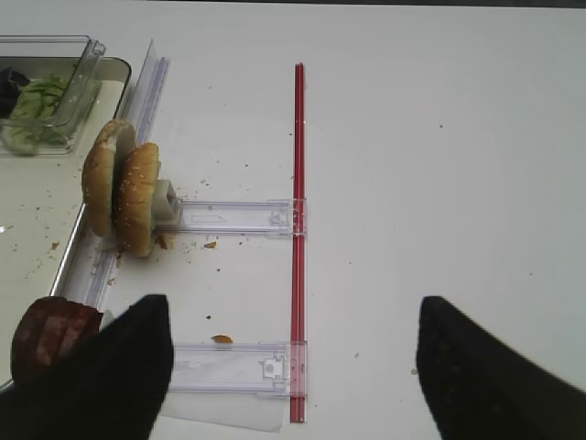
To line the tool tip up with the meat patties seen at (50, 335), do you move up or down in the image?
down
Robot self-check: advance 0.3 m in gripper direction; still short of the meat patties seen at (50, 335)?
nope
How far sideways must you move the gripper to be aligned with the meat patties seen at (50, 335) in m? Digits only. Positive means right.
-0.149
